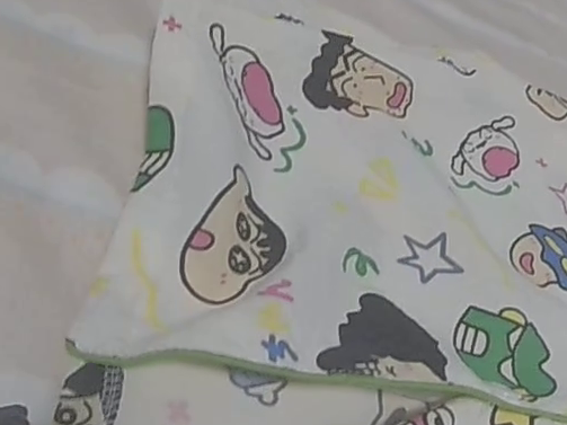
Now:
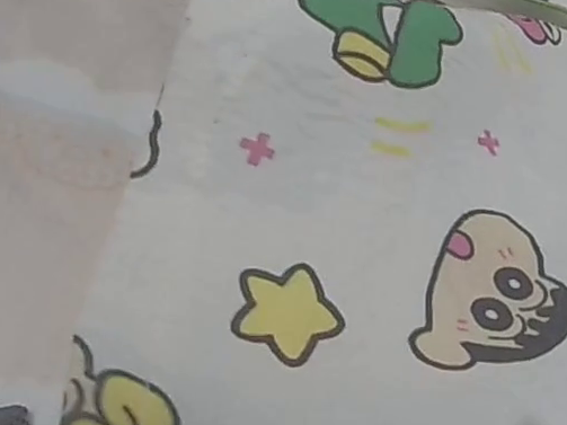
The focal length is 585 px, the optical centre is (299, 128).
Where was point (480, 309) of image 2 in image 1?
out of view
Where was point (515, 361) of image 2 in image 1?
out of view
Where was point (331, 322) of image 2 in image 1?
out of view
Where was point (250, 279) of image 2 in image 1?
out of view
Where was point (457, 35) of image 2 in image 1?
out of view
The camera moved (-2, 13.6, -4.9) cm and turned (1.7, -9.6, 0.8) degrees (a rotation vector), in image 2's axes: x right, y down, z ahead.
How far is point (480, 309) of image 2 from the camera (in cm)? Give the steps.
Same point in image 1: out of view, so can't triangulate
Estimated depth: about 12.8 cm
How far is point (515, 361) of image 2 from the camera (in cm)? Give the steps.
Same point in image 1: out of view, so can't triangulate
Estimated depth: about 12.1 cm
